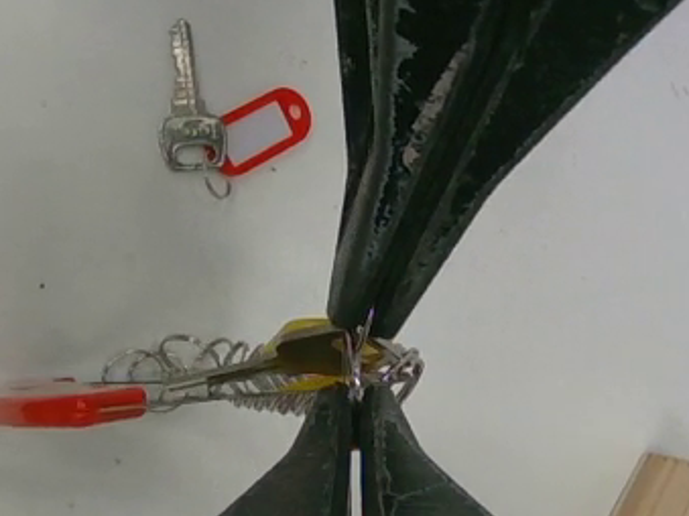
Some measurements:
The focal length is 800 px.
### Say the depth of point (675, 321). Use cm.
50.0

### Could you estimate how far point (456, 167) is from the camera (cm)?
11.4

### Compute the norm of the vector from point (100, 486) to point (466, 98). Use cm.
21.4

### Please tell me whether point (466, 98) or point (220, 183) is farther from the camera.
point (220, 183)

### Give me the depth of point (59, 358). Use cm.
25.9

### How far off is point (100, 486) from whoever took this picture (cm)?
26.8

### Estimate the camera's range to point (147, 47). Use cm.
27.7

